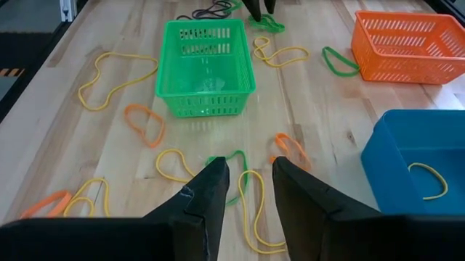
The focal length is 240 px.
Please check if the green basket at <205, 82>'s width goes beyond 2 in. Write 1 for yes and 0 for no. 1
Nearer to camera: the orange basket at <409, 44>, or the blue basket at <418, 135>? the blue basket
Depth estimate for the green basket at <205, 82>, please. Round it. 35 cm
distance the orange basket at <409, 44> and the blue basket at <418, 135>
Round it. 22 cm
